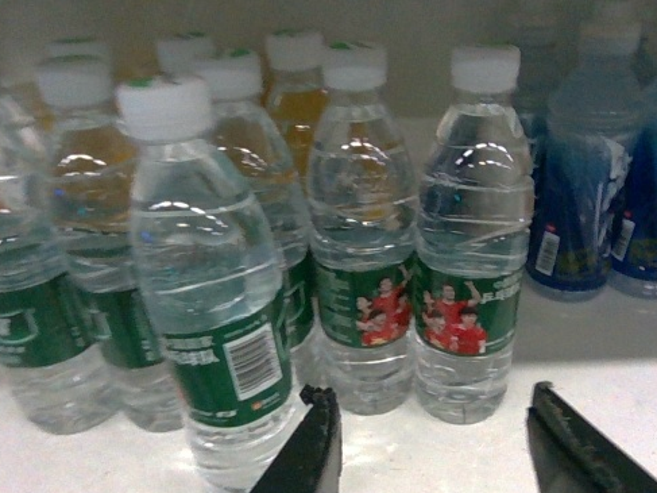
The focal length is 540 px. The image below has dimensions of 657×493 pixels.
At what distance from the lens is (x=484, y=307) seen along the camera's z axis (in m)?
0.285

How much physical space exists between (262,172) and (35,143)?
0.411 feet

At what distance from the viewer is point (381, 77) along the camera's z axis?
0.266 metres

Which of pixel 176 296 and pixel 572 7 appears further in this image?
pixel 572 7

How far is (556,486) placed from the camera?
0.079 meters

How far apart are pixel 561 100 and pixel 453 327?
7.86 inches

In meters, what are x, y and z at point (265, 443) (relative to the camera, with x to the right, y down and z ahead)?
(-0.030, 0.095, 0.257)

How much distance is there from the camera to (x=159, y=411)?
342mm

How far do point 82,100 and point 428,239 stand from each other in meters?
0.180

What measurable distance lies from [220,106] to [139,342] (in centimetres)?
13.9

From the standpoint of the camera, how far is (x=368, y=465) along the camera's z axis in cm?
31.6

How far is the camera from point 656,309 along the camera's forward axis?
422mm

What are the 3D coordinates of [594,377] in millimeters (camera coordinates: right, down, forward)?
(189, 93, 362)

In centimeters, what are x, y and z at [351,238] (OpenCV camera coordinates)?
(1.3, -0.4, 28.6)

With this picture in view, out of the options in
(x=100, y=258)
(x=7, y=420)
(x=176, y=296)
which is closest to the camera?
(x=176, y=296)

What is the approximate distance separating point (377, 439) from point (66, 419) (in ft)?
0.649

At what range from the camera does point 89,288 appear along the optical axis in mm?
295

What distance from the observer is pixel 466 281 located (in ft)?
0.918

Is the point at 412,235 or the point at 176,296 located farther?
the point at 412,235

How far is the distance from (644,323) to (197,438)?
35.1cm

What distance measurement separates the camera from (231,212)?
216mm

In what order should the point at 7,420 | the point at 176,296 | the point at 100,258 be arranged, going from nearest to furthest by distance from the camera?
1. the point at 176,296
2. the point at 100,258
3. the point at 7,420
